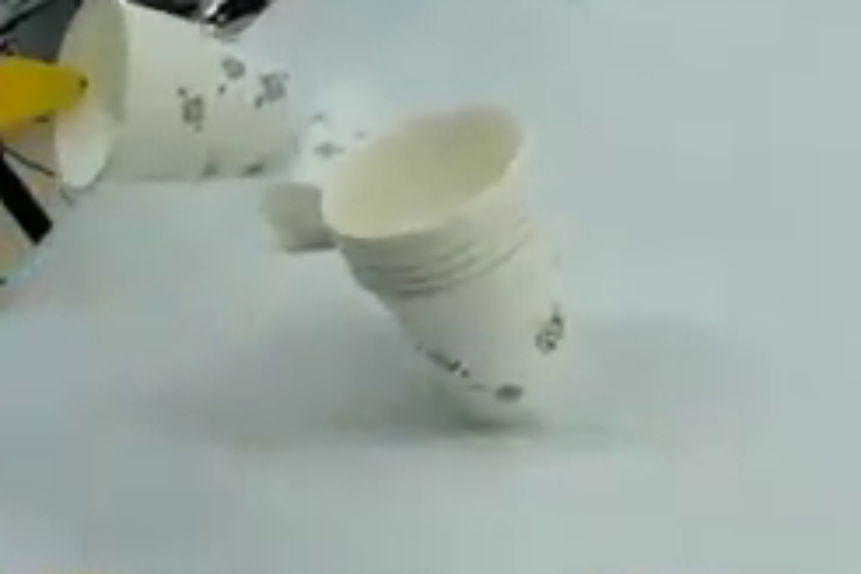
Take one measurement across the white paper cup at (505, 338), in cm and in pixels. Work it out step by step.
Actual span ≈ 5.3 cm
Endpoints: (433, 369), (565, 314)
Apparent span = √((565 − 433)² + (369 − 314)²) = 143 px
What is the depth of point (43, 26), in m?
4.66
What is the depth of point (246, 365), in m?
0.39
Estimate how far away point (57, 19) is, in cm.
474.6
